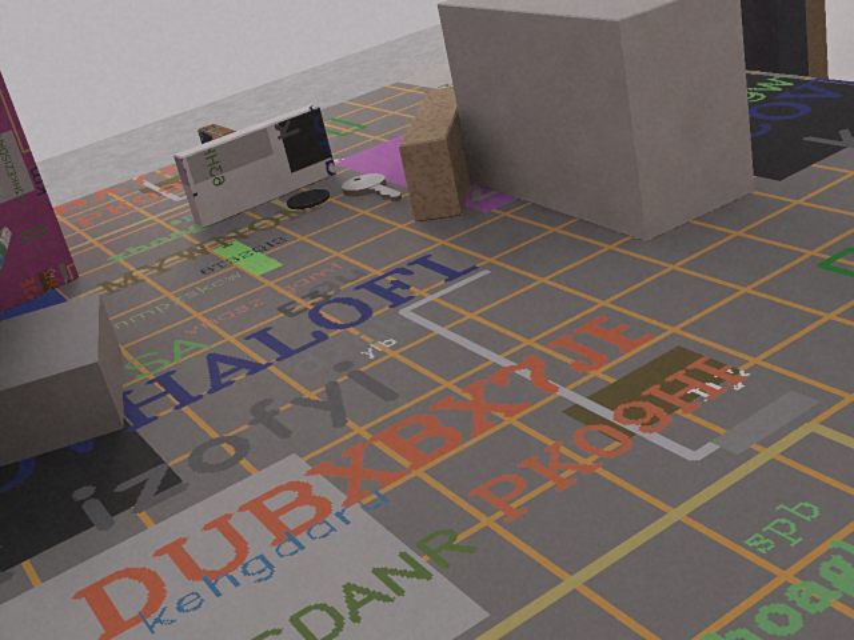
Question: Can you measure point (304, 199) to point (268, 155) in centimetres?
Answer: approximately 3.0 cm

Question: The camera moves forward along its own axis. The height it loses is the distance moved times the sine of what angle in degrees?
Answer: approximately 26 deg

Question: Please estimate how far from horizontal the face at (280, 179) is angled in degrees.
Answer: approximately 90 deg

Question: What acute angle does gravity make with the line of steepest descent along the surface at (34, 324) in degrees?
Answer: approximately 90 deg

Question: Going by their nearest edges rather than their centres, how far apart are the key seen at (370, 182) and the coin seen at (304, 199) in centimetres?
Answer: approximately 0.7 cm

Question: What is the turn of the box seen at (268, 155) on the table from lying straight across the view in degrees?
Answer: approximately 35 deg

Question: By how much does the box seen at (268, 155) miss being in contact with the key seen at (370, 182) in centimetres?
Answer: approximately 2.4 cm

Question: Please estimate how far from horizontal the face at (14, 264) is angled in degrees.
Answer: approximately 90 deg

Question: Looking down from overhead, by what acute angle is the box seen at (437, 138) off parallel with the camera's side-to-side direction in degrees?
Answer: approximately 82 deg

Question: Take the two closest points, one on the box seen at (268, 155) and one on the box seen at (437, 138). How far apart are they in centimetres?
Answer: approximately 5.6 cm

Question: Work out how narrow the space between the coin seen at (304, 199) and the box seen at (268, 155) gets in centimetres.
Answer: approximately 1.0 cm

